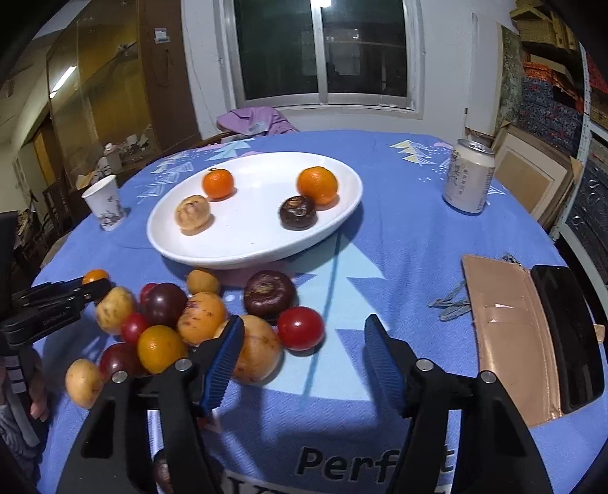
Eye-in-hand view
If a flashlight at the drink can at (x=469, y=178) were aimed straight at the red tomato at (x=300, y=328), which way across the photo would its beam point, left or right?
left
Which direction, right or left, is a sideways-moving arm going if it passes over the red tomato at (x=300, y=328) before the drink can at (x=469, y=178)?
right
If the gripper traveled in a straight line from the camera to each object, which trip would be longer, the drink can at (x=469, y=178) or the tan fruit at (x=259, y=353)?
the drink can
Suppose one were moved onto the camera's line of sight to the other, both keeping their distances. Which of the red tomato at (x=300, y=328) or the drink can at (x=469, y=178) would do the blocking?
the red tomato
